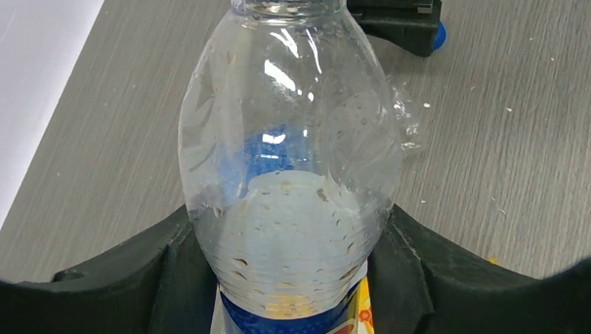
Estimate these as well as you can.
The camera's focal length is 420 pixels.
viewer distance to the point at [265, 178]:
0.087 metres.
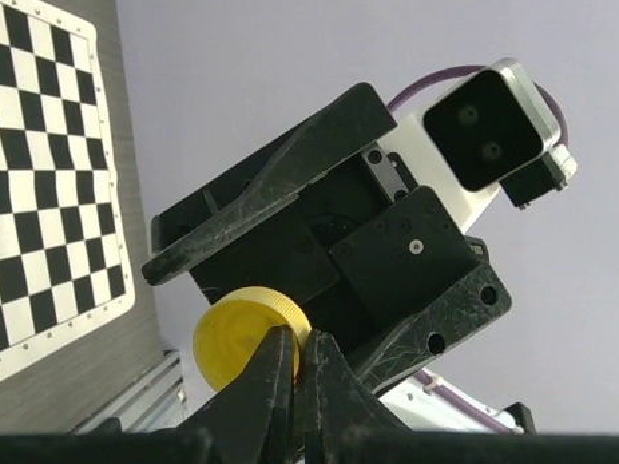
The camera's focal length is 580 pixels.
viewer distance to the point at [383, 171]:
0.241 metres.
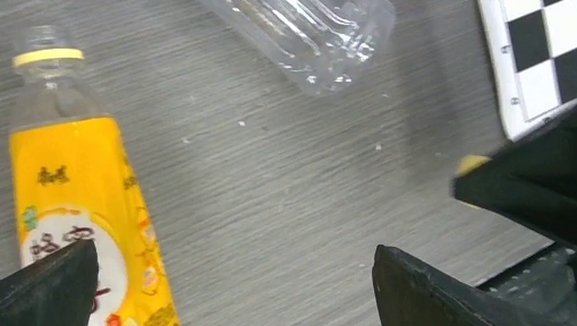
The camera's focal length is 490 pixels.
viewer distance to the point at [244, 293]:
0.291 metres.
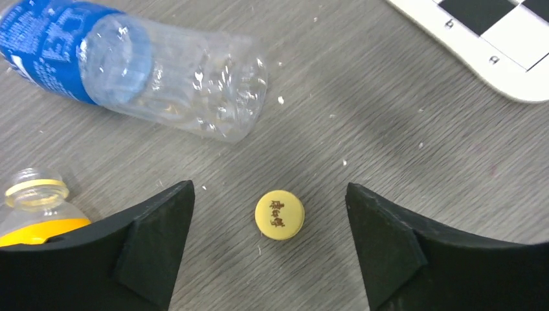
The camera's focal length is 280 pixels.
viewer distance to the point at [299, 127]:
0.192 metres.
